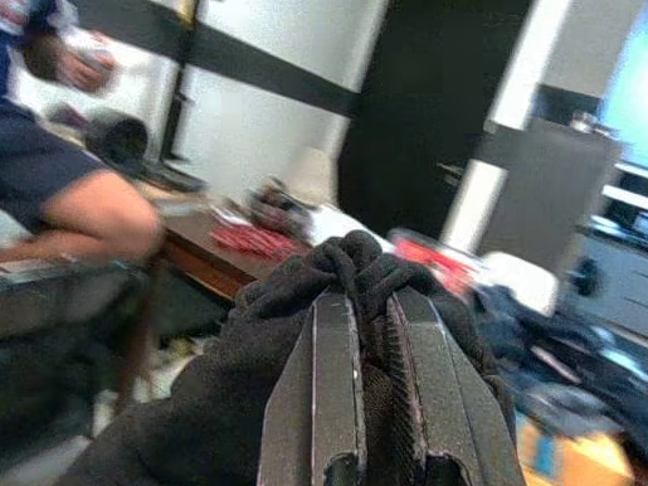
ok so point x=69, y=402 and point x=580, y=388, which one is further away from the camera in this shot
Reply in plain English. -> Seen from the camera, of point x=69, y=402 and point x=580, y=388 the further one is point x=69, y=402.
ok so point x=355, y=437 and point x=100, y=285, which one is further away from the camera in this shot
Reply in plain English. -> Seen from the camera, of point x=355, y=437 and point x=100, y=285 the further one is point x=100, y=285.
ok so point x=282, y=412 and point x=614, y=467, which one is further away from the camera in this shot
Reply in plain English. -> Seen from the camera, of point x=282, y=412 and point x=614, y=467 the further one is point x=614, y=467.
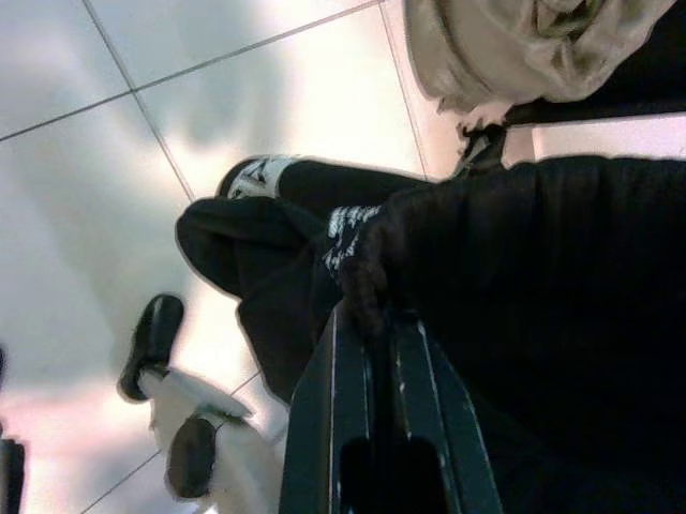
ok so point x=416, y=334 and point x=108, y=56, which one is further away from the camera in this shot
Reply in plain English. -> Seen from the camera, of point x=416, y=334 and point x=108, y=56 the further one is point x=108, y=56.
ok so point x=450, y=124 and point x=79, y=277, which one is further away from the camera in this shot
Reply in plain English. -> Seen from the camera, of point x=450, y=124 and point x=79, y=277 the further one is point x=450, y=124.
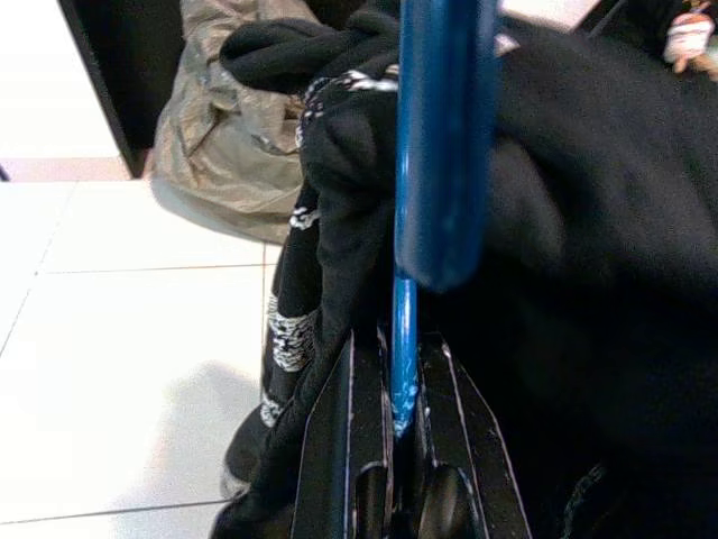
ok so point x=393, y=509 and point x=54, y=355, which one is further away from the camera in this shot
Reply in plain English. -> Seen from the camera, of point x=393, y=509 and point x=54, y=355 the further one is point x=54, y=355.
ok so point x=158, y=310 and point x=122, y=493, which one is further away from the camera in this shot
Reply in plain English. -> Seen from the camera, of point x=158, y=310 and point x=122, y=493 the further one is point x=158, y=310.
